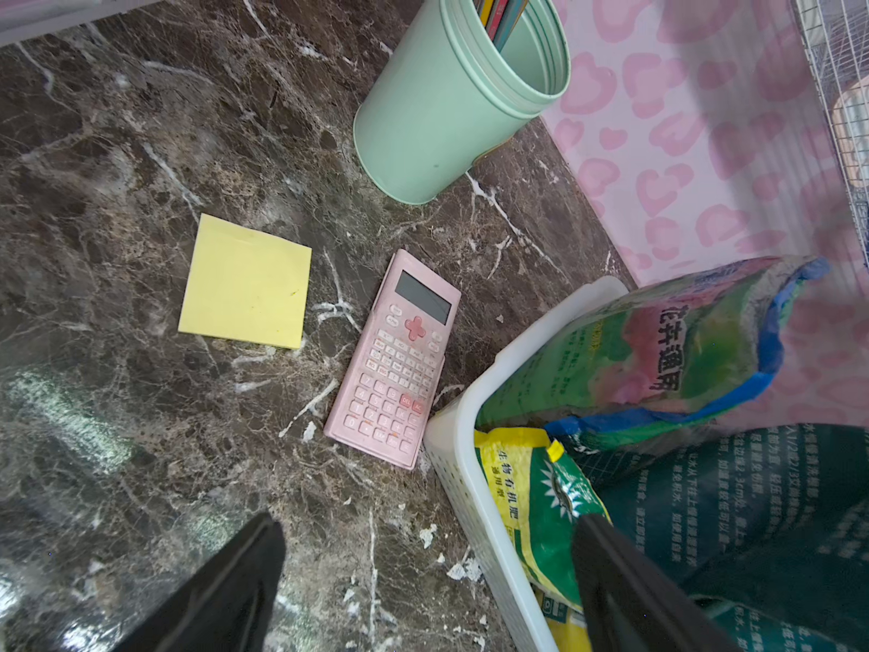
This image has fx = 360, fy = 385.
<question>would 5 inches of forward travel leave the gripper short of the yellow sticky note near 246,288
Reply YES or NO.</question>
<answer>YES.</answer>
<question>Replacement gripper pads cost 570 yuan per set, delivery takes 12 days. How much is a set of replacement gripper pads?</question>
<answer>A set costs 570 yuan.</answer>
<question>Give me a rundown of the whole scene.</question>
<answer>A pink calculator and a yellow sticky note lie on a dark marbled surface, with a pale green cup holding some pens or pencils above them. On the right, a white bin holds colourful printed plastic bags, next to a pink heart-patterned surface and part of a white wire rack. Two dark, blurry gripper fingers show at the bottom edge.</answer>
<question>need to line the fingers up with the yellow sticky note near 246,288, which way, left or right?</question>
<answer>left</answer>
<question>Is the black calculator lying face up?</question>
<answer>It's face up, but the calculator is pink, not black.</answer>
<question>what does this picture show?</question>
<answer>It's a wrist-camera view of a dark marbled surface with a calculator, a sticky note, a cup of pens or pencils and a white bin of printed plastic bags.</answer>
